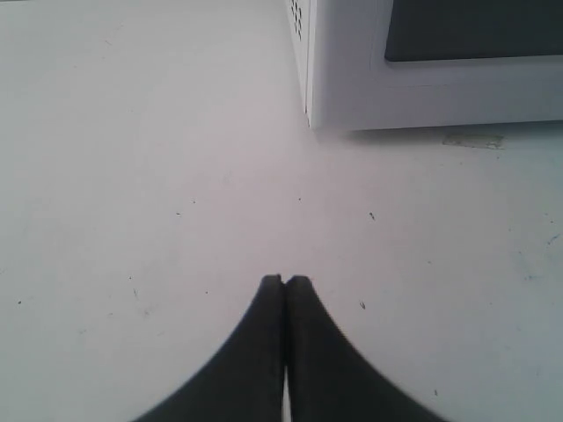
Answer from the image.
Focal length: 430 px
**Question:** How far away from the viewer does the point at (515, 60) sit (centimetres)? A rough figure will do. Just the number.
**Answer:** 31

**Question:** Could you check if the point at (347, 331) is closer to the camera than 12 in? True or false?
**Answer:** true

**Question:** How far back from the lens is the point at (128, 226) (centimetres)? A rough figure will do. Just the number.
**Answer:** 30

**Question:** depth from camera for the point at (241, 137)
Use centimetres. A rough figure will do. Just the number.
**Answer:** 37

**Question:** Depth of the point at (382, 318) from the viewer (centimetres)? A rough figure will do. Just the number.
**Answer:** 24

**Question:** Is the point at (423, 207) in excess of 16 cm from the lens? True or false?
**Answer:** true

